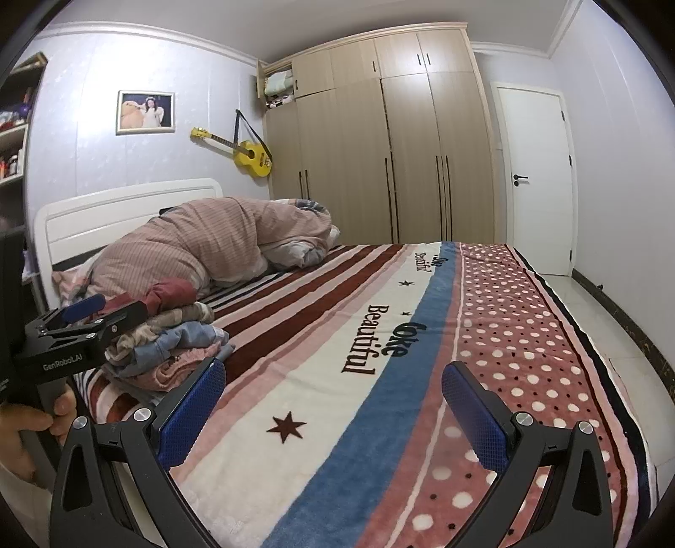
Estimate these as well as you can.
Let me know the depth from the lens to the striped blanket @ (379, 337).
Depth: 20 in.
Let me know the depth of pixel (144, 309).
Depth: 7 in.
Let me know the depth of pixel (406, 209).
Depth: 80 in.
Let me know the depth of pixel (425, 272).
Depth: 35 in.
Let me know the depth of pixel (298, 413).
Depth: 13 in.
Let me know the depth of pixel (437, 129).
Depth: 66 in.
